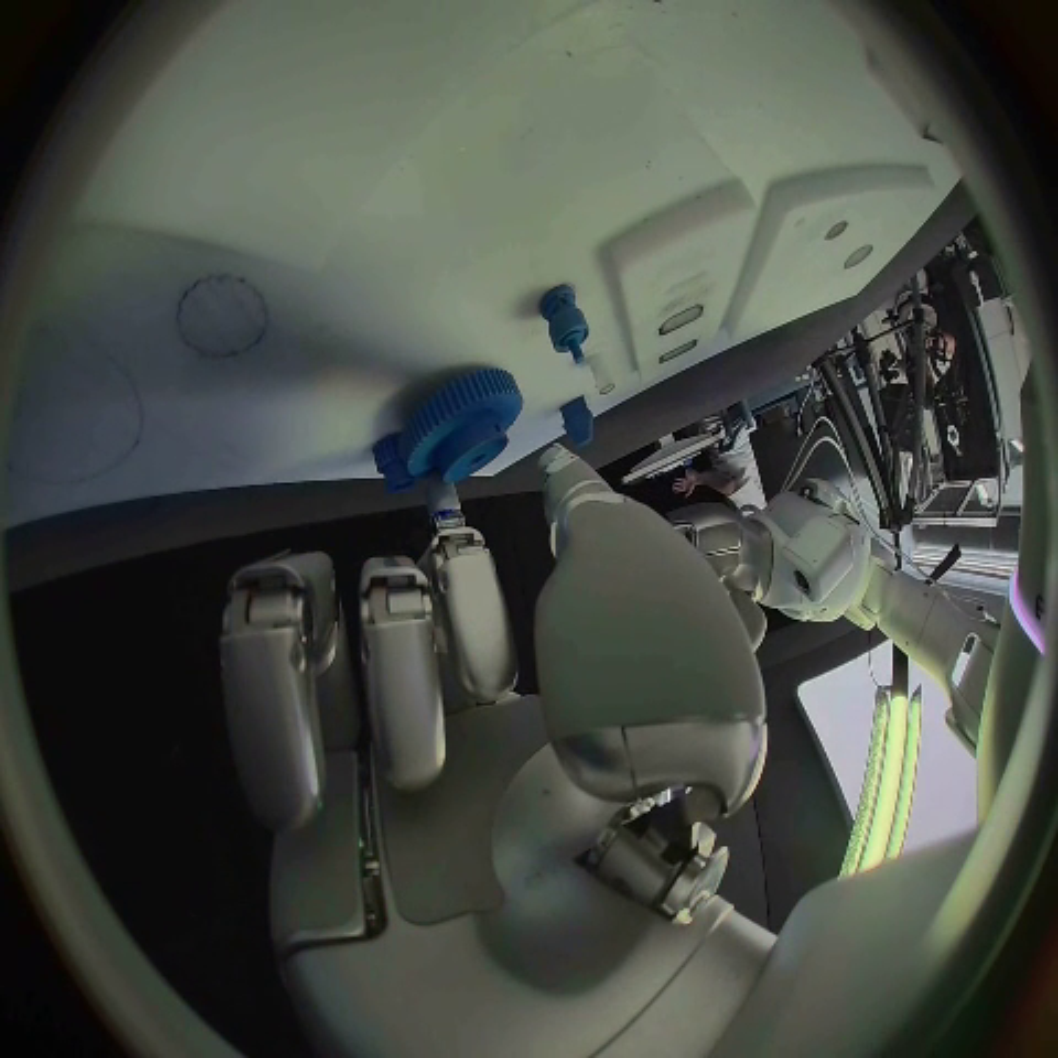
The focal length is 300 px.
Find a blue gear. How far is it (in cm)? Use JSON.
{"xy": [463, 424], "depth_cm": 12.2}
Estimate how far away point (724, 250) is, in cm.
7.6
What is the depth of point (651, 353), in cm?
14.6
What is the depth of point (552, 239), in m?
0.068
